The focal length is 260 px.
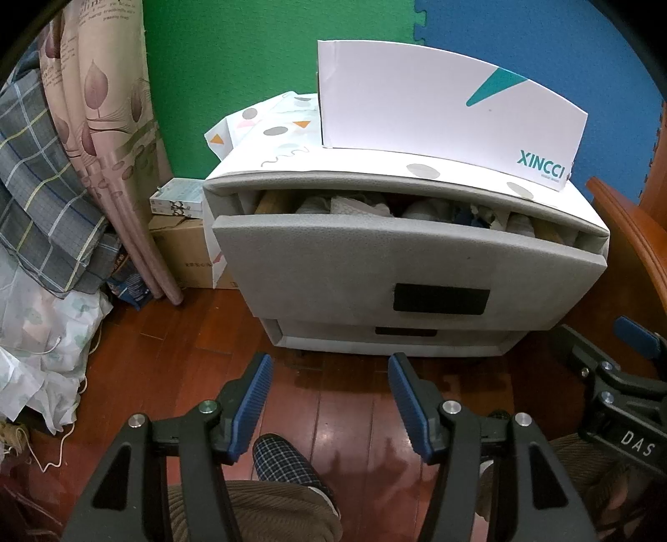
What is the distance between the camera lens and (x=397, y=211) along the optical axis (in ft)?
1.01

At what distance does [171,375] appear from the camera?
523 mm

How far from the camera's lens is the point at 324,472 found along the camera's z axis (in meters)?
0.41

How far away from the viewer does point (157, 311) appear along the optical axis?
640mm

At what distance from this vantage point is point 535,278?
19.7 cm

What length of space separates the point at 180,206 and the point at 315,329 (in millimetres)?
450

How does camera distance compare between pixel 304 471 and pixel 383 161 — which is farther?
pixel 304 471

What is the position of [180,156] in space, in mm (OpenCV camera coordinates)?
(-407, -355, 547)

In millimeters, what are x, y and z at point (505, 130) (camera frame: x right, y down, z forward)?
(168, -150, 167)

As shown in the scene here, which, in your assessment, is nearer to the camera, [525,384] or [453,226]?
[453,226]

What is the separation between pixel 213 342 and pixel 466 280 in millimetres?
571

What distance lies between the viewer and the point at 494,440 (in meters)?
0.06

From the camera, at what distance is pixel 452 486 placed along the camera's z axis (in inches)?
1.64

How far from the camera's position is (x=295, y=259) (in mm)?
217

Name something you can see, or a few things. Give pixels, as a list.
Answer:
- plaid cloth (38,188)

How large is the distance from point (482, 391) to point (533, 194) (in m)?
0.47

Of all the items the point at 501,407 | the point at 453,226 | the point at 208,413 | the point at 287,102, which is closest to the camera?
the point at 208,413

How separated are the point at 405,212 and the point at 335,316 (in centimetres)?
15.4
